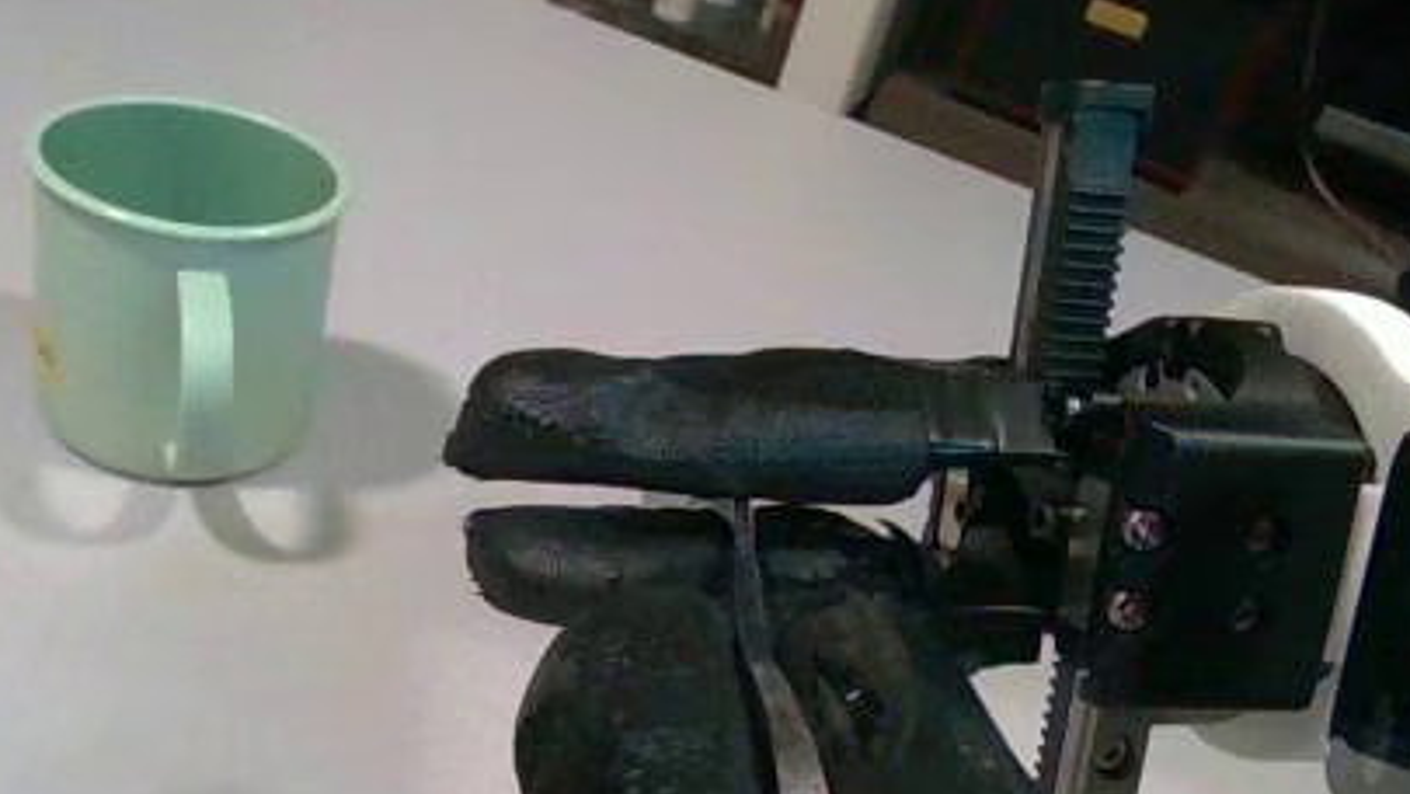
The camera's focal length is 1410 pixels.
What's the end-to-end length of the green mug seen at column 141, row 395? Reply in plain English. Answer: close to 107 mm
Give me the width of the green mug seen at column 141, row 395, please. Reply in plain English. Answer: 75 mm wide.
